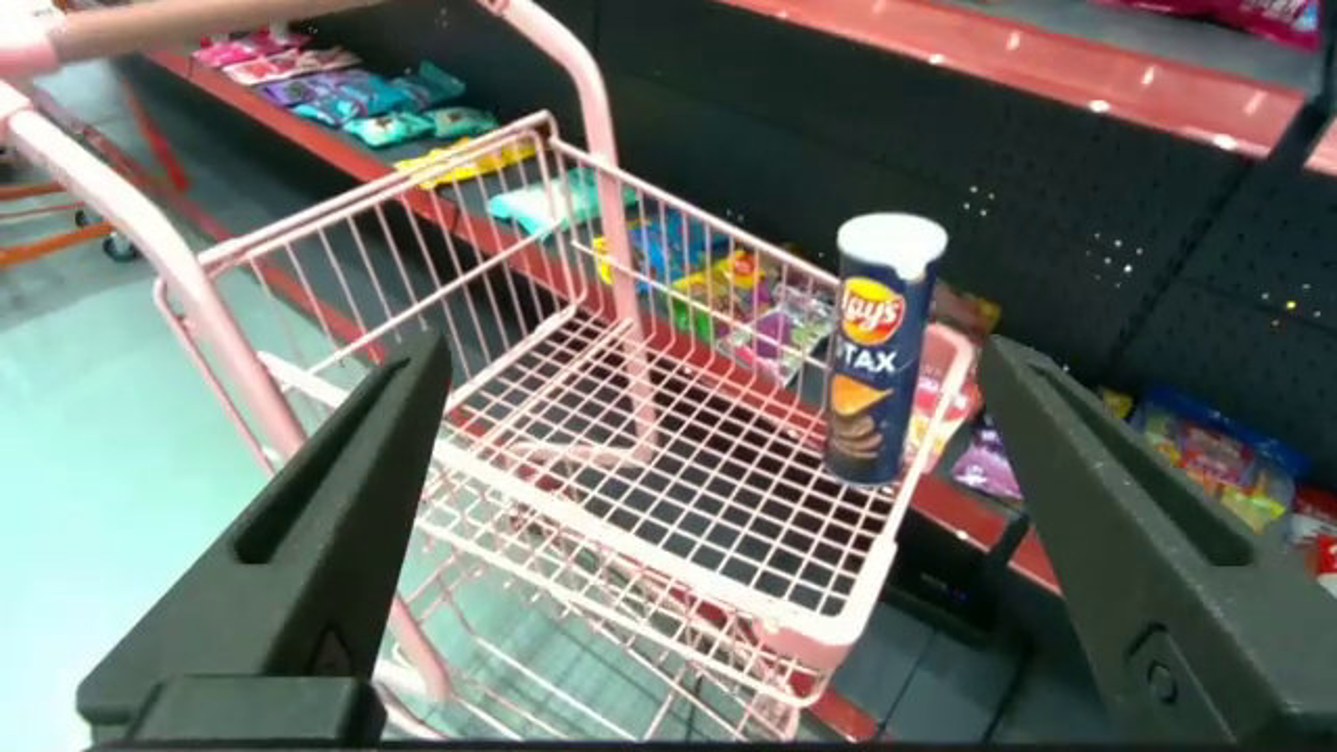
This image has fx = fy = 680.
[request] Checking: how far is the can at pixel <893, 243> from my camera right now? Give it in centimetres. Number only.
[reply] 44.1
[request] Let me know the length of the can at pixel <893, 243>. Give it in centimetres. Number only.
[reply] 20.9
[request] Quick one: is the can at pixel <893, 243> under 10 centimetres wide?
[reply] yep
